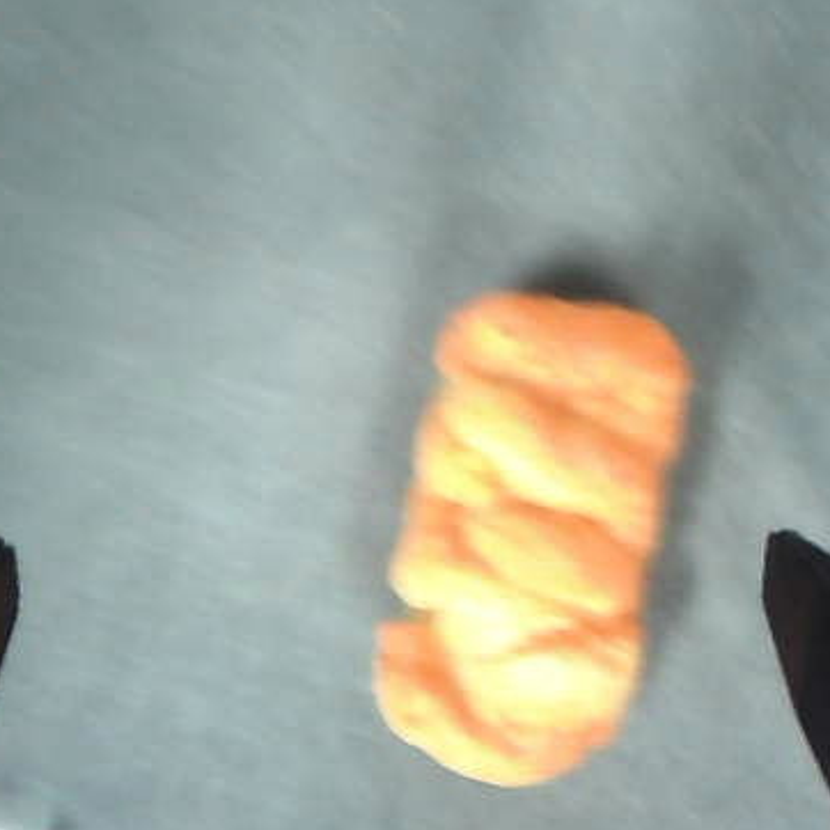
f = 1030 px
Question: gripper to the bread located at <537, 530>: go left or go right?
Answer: right

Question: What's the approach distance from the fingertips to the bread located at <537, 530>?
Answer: Close to 8.6 cm.

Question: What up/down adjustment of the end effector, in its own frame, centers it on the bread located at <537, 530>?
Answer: It's 5.0 cm down in the gripper's frame.

